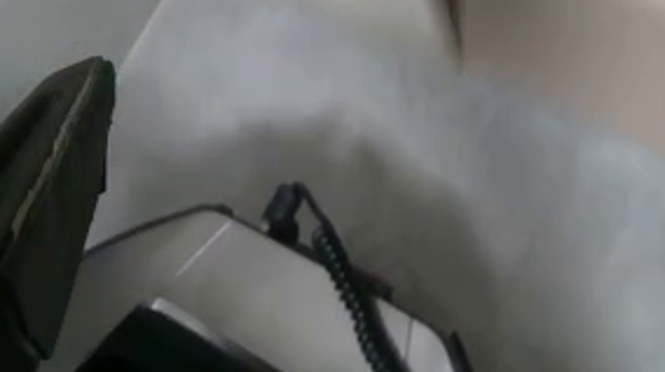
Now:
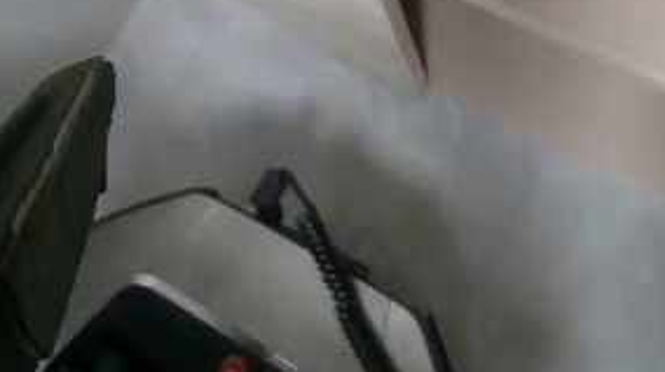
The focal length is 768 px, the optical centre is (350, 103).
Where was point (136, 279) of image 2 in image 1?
[145, 302]
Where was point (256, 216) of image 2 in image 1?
[269, 233]
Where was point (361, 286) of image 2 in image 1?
[382, 305]
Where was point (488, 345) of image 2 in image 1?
[518, 366]
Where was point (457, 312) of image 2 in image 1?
[485, 332]
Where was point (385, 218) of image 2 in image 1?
[405, 235]
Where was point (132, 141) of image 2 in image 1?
[142, 162]
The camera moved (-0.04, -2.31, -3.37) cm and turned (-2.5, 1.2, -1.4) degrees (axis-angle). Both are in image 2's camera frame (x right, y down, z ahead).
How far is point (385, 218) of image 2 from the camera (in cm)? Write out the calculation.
Match in image 1: (405, 235)
Lens distortion: small
Without the rotation = (405, 235) rotated by (2.5, -1.2, 1.4) degrees = (386, 202)
Shift in y = 202 - 218 = -16 px
Pixels from centre = 202 - 103 = 99 px
Depth = (focal length * move down - pixels from centre * move ahead) / shift = (768 * (-2.31) - 99 * (-3.37)) / (-16) = (-1774.08 - (-333.63)) / (-16) = -1440.45 / (-16) = 90.0 cm
